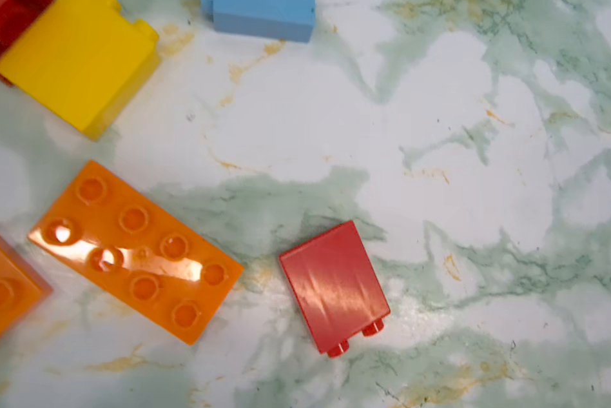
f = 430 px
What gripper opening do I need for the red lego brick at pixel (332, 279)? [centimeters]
3.2 cm
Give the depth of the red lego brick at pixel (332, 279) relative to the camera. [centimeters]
It's roughly 16.7 cm from the lens.
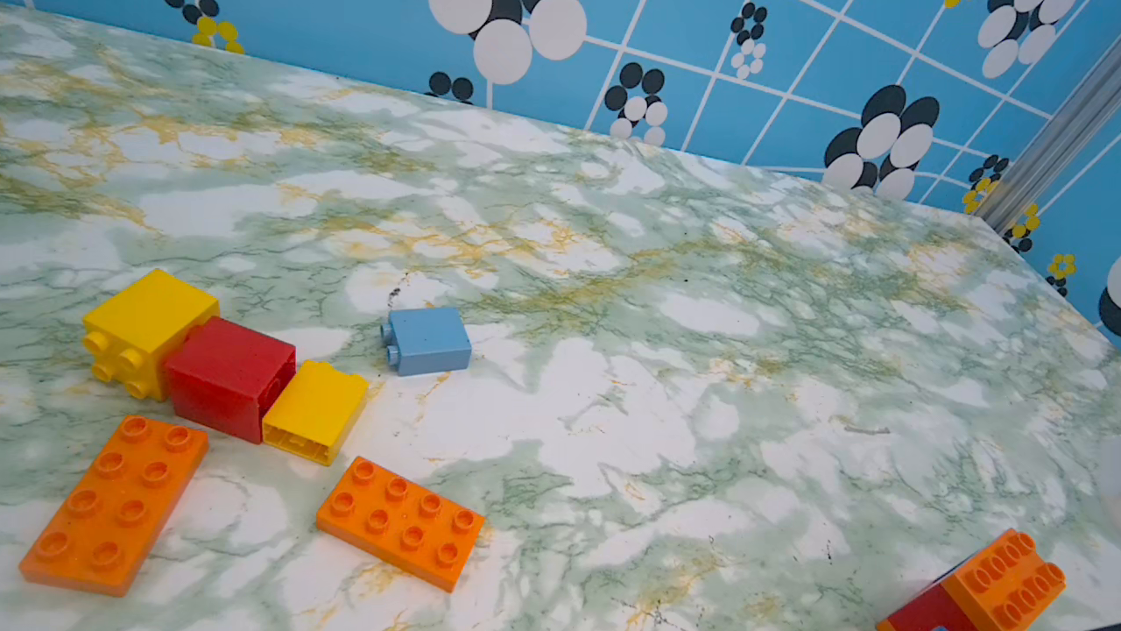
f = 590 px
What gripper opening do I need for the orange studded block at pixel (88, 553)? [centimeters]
3.7 cm
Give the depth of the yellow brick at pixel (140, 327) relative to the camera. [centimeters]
It's roughly 25.1 cm from the lens.
